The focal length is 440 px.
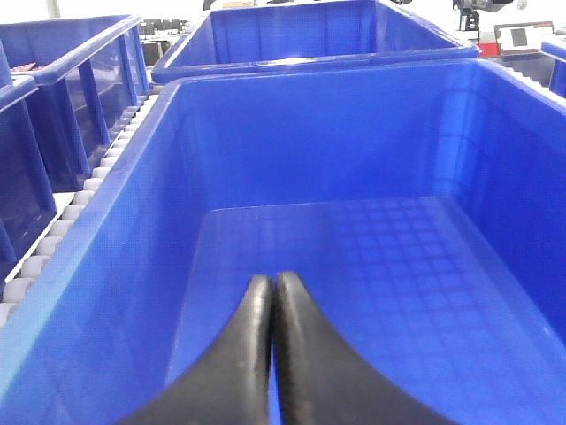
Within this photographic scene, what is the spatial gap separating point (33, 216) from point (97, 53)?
0.299m

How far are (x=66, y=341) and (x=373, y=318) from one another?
9.78 inches

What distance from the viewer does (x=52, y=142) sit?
57.4 centimetres

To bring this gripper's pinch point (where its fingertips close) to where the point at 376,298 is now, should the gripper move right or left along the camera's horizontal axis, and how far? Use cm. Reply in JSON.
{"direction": "right", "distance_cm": 9.1}

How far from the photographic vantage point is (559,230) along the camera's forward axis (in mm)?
321

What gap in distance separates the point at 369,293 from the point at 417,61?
9.56 inches

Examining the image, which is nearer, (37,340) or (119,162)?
(37,340)

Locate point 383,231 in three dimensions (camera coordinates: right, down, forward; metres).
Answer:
(0.119, 0.041, 0.472)

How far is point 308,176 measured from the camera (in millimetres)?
506

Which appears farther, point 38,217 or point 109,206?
point 38,217

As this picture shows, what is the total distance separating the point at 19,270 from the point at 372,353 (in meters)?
0.417

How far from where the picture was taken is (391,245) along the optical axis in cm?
44.9

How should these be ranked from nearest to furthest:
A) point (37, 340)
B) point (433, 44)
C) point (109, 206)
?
point (37, 340) < point (109, 206) < point (433, 44)

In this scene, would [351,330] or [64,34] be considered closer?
[351,330]

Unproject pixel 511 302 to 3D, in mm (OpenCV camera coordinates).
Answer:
(199, 91, 366)

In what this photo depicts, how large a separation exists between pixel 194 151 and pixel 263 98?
0.313 feet

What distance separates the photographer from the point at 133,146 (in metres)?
0.323

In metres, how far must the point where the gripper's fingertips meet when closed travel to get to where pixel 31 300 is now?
0.123

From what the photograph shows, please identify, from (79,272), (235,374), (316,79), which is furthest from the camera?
(316,79)

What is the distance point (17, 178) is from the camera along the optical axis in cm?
46.2

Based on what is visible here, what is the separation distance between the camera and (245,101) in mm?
459

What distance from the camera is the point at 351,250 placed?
44.6 cm

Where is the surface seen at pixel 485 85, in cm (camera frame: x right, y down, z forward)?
(20.7, -10.5, 42.6)

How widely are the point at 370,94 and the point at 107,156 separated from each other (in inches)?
18.39

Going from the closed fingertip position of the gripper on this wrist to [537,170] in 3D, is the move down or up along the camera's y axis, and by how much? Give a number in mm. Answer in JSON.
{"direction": "up", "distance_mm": 48}

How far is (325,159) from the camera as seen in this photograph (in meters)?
0.495

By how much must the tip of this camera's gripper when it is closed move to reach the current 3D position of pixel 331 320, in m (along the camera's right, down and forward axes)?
(0.048, 0.076, 0.244)
